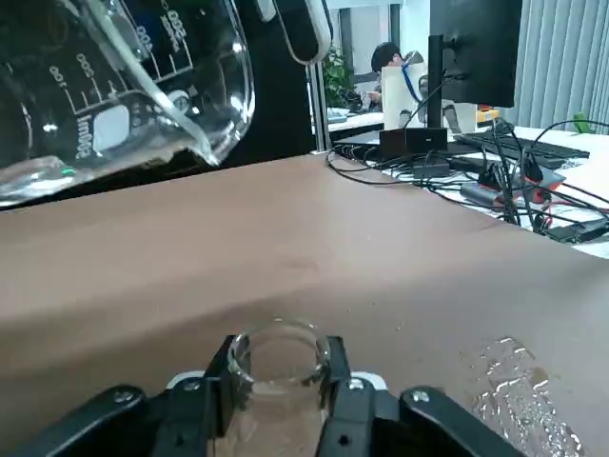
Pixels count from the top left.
Input: In three-dimensional space, how far apart are the flask at pixel (278,419) and the table at pixel (524,399) in cm? Roughly is fine.
Output: approx. 24 cm
Input: In this image, which is closer: the flask at pixel (278,419) or the table at pixel (524,399)?
Output: the flask
Input: For this image, determine the depth of the surface at (193,44). (in cm) Roughly is fine.
Output: approx. 22 cm
Input: Give me the range from the camera to the surface at (579,166). (in cm) Roughly is fine.
Output: approx. 79 cm
Input: Depth-wise, the surface at (147,277) or the surface at (471,68): which comes first?
Output: the surface at (147,277)
Input: Depth reading at the surface at (135,194) in cm? Roughly is fine.
Output: approx. 110 cm
Input: Between the surface at (579,166) and the surface at (193,44), how far is it in cm? Roughly is fine.
Output: approx. 88 cm
Input: Check: the surface at (383,361) nearer than 10 cm to camera?
Output: no
